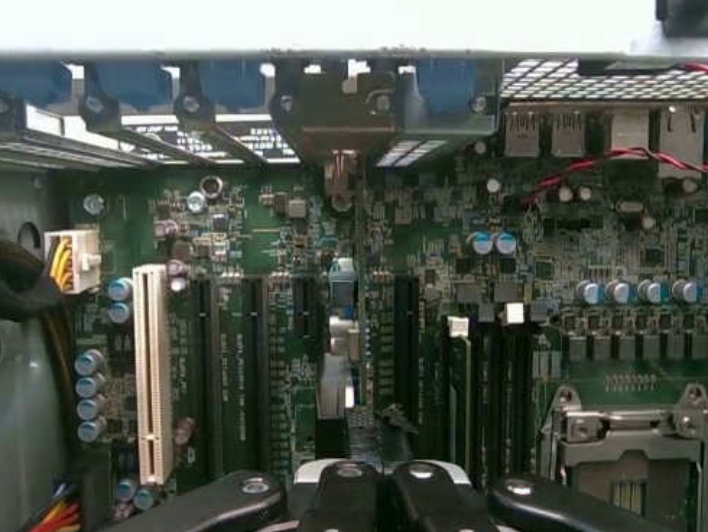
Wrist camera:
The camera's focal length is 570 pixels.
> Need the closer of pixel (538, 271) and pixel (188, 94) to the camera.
Pixel (188, 94).
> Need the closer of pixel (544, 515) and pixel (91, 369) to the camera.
Pixel (544, 515).
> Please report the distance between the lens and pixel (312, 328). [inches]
9.2 in.
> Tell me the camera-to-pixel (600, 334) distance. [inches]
9.4 in.
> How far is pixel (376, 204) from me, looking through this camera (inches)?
9.1 in.
